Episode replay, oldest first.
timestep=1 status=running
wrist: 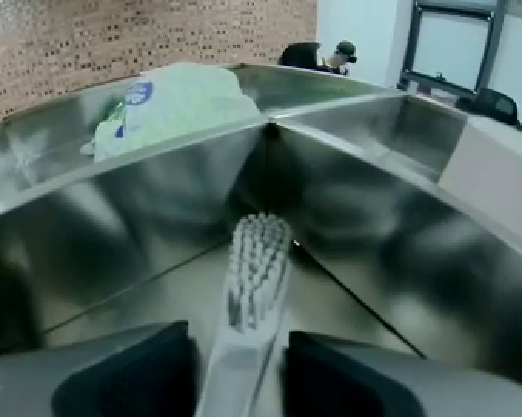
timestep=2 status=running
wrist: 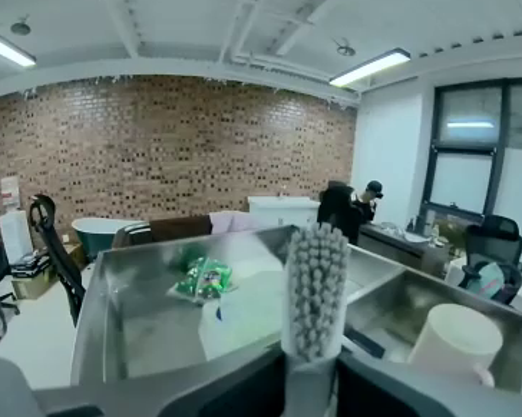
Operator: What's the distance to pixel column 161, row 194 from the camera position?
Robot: About 3.21 m.
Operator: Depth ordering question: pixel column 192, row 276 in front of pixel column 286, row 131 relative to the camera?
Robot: Yes.
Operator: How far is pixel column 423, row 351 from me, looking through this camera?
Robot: About 0.15 m.
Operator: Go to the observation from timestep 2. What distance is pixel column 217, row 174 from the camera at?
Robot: About 3.34 m.
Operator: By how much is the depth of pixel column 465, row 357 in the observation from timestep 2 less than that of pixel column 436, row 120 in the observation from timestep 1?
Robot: 0.13 m.
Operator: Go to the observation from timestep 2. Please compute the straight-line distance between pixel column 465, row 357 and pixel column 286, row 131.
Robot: About 3.59 m.
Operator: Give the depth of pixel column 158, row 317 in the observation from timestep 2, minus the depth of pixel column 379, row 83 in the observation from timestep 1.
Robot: -2.06 m.
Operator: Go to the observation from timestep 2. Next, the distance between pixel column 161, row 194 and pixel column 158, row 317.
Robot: About 3.17 m.
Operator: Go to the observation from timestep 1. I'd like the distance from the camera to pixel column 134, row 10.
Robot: About 2.02 m.
